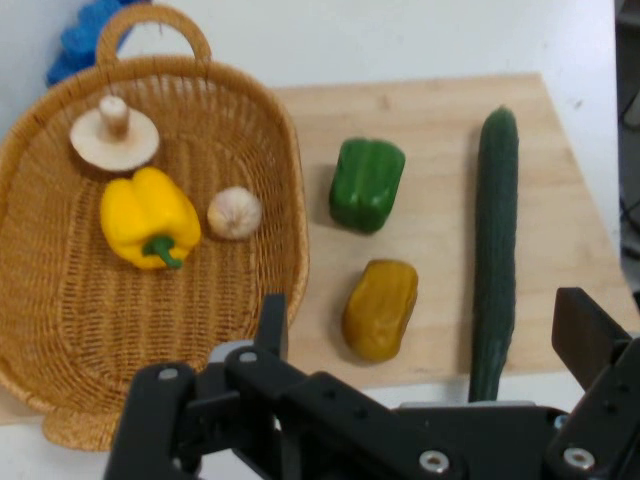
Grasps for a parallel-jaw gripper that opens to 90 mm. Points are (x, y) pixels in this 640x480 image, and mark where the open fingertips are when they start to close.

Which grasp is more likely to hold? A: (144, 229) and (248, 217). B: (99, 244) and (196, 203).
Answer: B

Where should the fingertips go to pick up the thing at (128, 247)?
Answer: [[97, 237], [201, 207]]

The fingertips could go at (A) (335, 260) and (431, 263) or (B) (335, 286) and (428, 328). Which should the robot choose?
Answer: B

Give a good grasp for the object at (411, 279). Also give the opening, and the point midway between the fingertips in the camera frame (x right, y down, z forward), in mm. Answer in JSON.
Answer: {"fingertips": [[336, 300], [417, 330]], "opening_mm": 73, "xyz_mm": [48, 66, 520]}

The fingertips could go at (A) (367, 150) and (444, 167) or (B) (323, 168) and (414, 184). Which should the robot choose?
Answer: B

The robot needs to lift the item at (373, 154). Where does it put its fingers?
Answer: [[322, 179], [408, 196]]

